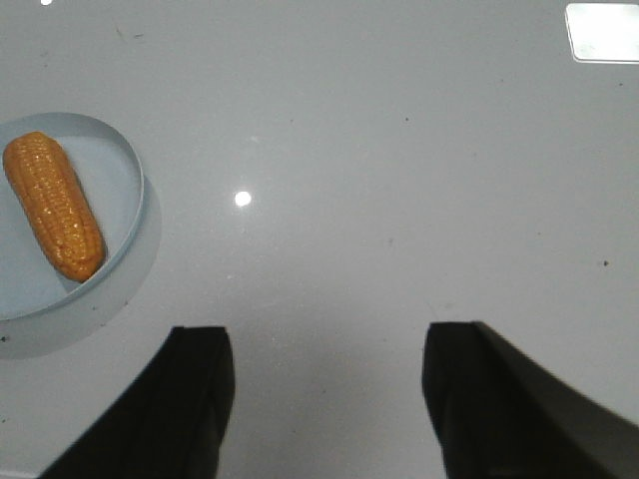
Q1. I want to know how far the spot at 629,50 is from the camera.
A1. 17.5 inches

Q2. Which sits further from the lens, the spot at 585,340 or the spot at 192,336?
A2. The spot at 585,340

Q3. Depth check: is the spot at 352,118 in front of the spot at 374,329 from the camera's point of view? Answer yes or no.
A3. No

Q4. Measure how far the spot at 352,118 and the spot at 192,336 are from each other.
A4. 13.7 inches

Q5. How far does the spot at 85,232 lie from the point of view of this shot?
A5. 14.1 inches

Q6. How far does the camera sit from the spot at 595,318?
A6. 13.2 inches

